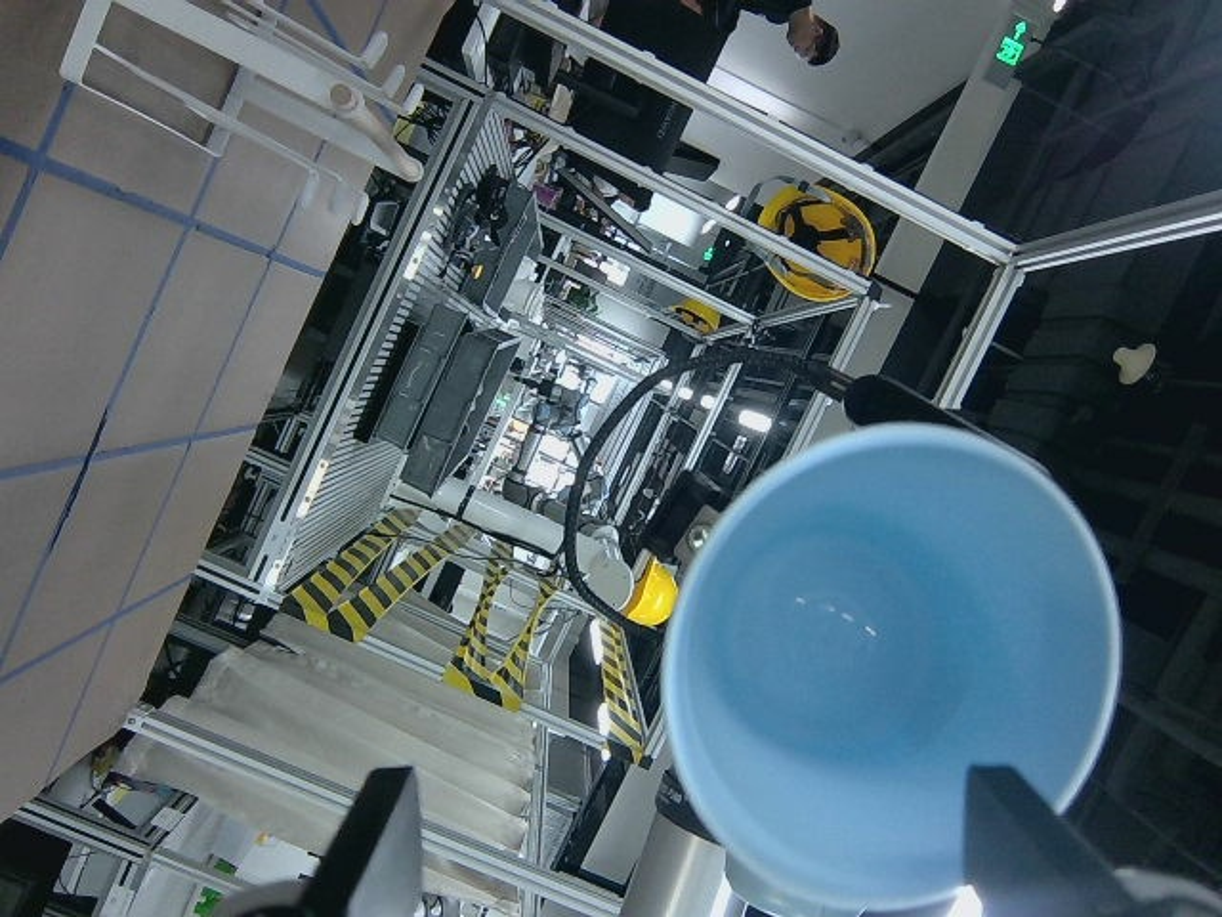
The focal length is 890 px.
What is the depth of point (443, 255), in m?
2.05
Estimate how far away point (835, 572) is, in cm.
21.7
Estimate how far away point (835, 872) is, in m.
0.18
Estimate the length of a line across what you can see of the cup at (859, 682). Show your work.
True size: about 9.6 cm
Edges: (679, 771), (1105, 563)
Size in the image = sqrt((1105 - 679)^2 + (771 - 563)^2) = 474 px
